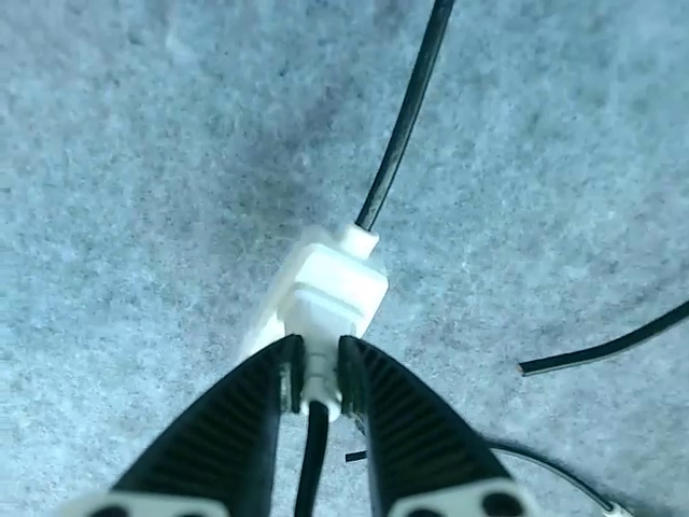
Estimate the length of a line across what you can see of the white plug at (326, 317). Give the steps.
True size ≈ 3.3 cm
Edge pixels: (268, 296), (364, 332)
Apparent size = √((364 − 268)² + (332 − 296)²) = 103 px
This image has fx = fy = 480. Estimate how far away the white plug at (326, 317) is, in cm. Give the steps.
Distance = focal length × true size ÷ apparent size = 480 × 3.3 ÷ 103 = 15.4 cm
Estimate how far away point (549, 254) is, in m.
0.17
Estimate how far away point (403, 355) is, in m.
0.20
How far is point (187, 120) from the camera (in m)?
0.16
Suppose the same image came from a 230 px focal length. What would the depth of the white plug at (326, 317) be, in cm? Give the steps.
Distance = focal length × true size ÷ apparent size = 230 × 3.3 ÷ 103 = 7.4 cm
